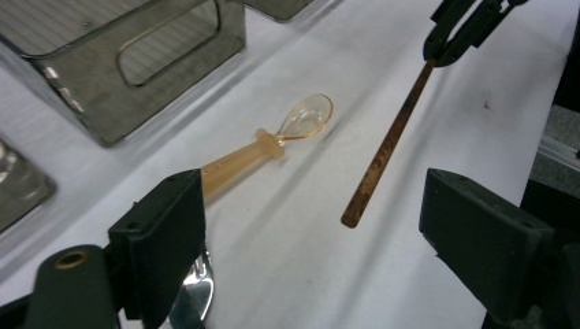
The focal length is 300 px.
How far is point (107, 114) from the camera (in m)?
0.18
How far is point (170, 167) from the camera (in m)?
0.20
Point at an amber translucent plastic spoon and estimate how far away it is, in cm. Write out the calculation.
Pixel: (311, 113)
Endpoints: (257, 133), (272, 156)
Apparent size = √((272 - 257)² + (156 - 133)²) = 27 px
Real size ≈ 2.0 cm
Depth = focal length · real size / apparent size = 300 · 2.0 / 27 = 22.2 cm
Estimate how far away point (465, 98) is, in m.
0.25
